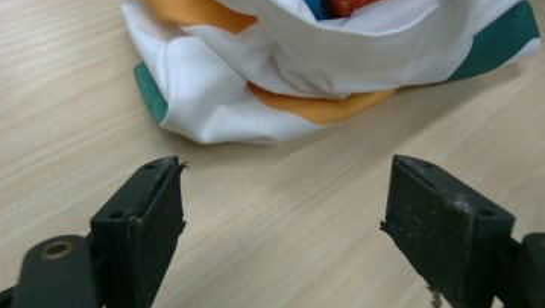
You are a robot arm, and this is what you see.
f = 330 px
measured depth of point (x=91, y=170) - 5.8 in.
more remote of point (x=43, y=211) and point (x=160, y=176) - Point (x=43, y=211).
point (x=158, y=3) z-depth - 6.6 in.
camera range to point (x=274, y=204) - 6.1 in.
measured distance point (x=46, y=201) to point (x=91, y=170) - 0.9 in.
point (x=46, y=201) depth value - 5.3 in.
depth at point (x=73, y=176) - 5.6 in.
